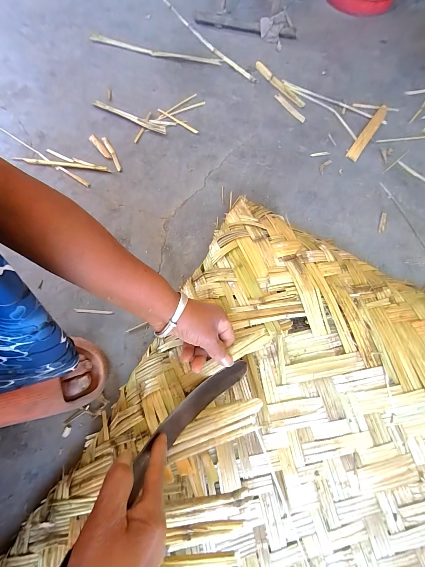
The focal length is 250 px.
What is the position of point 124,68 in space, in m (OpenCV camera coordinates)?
(-0.258, -0.628, 0.741)

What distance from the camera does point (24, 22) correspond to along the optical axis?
850mm

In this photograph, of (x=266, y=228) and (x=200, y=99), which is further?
(x=200, y=99)

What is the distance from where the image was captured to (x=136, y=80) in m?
0.70

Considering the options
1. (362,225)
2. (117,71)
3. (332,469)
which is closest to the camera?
(332,469)

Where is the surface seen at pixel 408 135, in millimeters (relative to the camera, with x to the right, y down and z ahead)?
(495, -374, 639)

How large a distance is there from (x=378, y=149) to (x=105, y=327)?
725 mm

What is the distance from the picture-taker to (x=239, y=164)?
0.57 m

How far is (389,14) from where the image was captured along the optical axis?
0.87m

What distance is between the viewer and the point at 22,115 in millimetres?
627

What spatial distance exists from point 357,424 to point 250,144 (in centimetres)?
59.4

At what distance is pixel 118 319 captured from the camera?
16.79 inches

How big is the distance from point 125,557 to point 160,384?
0.601 ft

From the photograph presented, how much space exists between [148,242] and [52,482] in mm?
388

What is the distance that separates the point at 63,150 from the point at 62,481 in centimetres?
63.9

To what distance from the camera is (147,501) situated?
0.689ft

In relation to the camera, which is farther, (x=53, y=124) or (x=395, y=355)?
(x=53, y=124)

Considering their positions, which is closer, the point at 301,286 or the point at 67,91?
the point at 301,286

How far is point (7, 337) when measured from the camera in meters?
0.20

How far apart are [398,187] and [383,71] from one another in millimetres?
477

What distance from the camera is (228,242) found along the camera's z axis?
1.468 ft

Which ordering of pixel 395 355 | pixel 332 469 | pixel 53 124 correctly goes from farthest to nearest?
pixel 53 124, pixel 395 355, pixel 332 469

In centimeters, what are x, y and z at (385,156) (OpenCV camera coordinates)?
(41.3, -30.3, 60.4)
